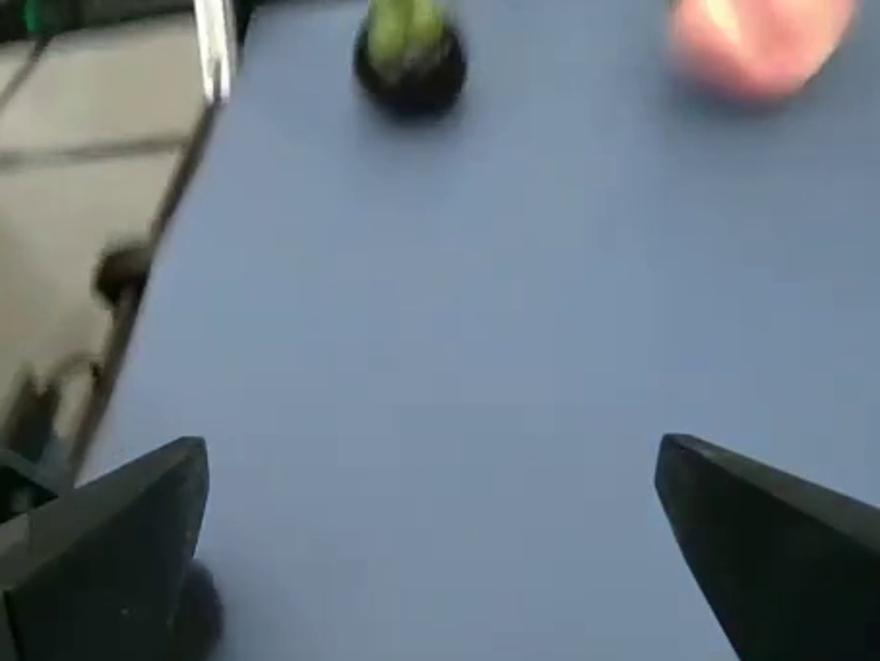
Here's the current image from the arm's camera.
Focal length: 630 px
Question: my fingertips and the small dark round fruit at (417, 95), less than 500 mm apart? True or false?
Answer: True.

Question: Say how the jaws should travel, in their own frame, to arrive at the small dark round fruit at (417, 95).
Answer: Right by 13 mm, up by 66 mm and forward by 260 mm.

